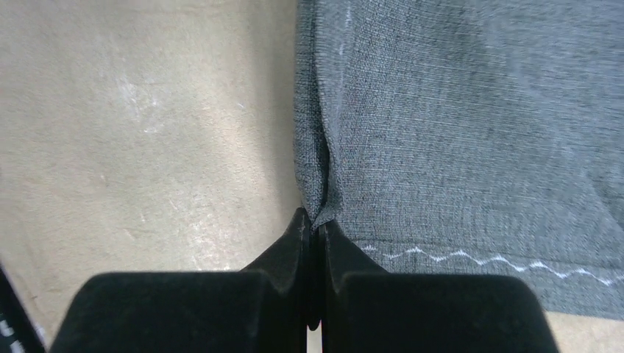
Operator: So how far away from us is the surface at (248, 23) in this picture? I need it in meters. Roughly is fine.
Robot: 0.15m.
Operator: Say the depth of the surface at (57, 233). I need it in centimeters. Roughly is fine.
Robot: 16cm.
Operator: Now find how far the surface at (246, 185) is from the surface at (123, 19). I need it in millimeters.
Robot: 95mm.
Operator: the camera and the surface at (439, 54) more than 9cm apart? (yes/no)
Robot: Yes.
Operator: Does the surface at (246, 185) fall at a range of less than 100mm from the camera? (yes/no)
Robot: No.
